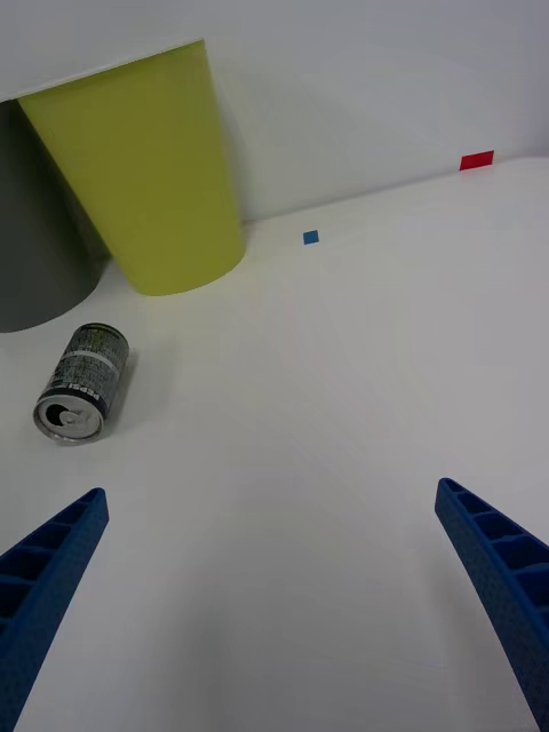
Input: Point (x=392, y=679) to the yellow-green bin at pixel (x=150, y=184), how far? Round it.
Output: 44 centimeters
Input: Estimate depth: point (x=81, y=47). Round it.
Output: 53 centimeters
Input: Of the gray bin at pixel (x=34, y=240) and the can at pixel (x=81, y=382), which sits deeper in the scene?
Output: The gray bin
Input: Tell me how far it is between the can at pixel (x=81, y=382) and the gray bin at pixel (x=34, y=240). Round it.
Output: 26 centimeters
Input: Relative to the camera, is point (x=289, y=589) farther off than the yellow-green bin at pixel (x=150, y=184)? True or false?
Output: False
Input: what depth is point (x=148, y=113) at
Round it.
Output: 40 centimeters
